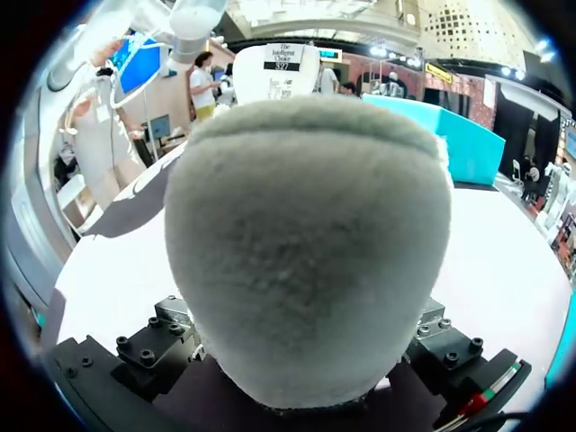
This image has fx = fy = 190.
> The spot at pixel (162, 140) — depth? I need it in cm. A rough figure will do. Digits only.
210
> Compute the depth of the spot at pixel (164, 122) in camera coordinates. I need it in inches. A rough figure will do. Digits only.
72
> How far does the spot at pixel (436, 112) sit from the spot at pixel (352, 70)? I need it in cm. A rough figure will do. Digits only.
559
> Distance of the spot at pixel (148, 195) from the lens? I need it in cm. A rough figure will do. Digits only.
26
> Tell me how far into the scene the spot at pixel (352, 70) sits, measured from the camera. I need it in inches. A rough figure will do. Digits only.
154
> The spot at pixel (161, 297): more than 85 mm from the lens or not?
yes
